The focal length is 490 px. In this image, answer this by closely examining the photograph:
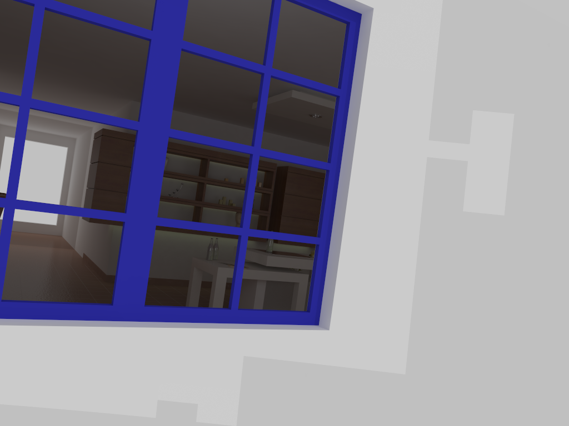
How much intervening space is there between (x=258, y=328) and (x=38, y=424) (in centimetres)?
83

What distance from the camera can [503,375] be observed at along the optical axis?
2.74 metres

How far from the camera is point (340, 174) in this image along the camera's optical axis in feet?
7.30

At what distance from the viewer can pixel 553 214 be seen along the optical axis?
288 centimetres

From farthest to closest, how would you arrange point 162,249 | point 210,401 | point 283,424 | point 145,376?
1. point 162,249
2. point 283,424
3. point 210,401
4. point 145,376

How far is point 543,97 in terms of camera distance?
278cm

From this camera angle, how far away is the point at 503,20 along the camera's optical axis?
258 centimetres

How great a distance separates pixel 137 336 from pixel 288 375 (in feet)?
2.19

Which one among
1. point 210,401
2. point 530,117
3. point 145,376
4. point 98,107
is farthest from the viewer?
point 98,107

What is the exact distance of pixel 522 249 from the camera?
2758mm

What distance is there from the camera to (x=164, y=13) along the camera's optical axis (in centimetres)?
181

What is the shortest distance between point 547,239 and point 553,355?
71 centimetres

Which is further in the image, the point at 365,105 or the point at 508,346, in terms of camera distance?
the point at 508,346

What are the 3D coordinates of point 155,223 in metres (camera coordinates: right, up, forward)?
(-0.48, -0.04, 1.84)

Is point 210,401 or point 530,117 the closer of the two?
point 210,401

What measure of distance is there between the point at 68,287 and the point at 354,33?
5.05 m

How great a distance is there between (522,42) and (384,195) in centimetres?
125

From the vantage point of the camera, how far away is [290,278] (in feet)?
16.3

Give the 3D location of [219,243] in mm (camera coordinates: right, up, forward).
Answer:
(-986, -457, 7444)

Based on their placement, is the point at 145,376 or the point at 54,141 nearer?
the point at 145,376

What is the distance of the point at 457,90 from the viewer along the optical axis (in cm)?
245

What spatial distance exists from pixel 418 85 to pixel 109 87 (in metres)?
4.83

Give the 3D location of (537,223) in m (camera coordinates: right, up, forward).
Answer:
(1.45, -0.06, 2.81)
